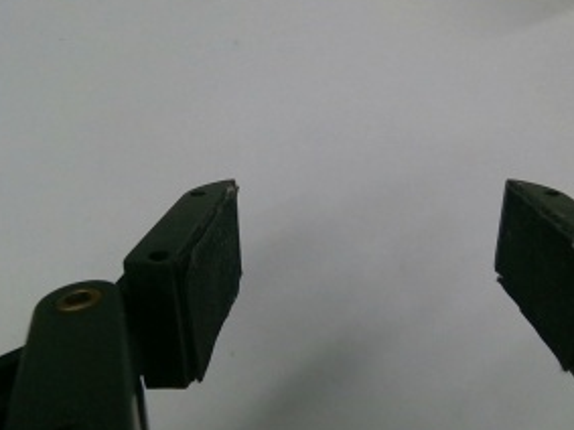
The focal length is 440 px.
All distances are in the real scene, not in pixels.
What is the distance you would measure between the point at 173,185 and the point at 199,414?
0.254 ft

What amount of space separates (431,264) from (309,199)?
4.9 cm

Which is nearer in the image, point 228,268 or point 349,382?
point 228,268

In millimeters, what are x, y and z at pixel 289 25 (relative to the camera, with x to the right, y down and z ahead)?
(1, -89, 206)

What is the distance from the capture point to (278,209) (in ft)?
0.517

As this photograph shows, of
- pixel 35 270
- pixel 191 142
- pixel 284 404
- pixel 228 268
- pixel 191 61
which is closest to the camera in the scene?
pixel 228 268

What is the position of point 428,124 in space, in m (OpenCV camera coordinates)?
(0.059, -0.038, 0.177)

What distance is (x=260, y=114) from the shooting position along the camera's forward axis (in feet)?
0.588

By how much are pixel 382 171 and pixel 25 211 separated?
12.5cm

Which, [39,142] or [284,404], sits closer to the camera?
[284,404]

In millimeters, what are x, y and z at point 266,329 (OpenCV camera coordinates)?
(-6, 35, 137)

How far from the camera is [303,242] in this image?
0.151 metres

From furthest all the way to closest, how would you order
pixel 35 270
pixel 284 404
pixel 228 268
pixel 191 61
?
pixel 191 61, pixel 35 270, pixel 284 404, pixel 228 268

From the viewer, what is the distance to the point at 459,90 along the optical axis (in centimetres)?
18.7

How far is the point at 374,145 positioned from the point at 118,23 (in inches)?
5.05

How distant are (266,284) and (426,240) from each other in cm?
5.8

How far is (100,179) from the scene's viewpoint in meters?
0.164

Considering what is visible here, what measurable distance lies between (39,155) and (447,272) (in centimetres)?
15.1

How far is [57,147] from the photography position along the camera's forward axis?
0.171 m

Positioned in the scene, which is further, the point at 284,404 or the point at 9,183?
the point at 9,183

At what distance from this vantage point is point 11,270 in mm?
147

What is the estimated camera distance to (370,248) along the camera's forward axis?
5.89 inches

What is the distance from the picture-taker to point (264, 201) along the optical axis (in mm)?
159
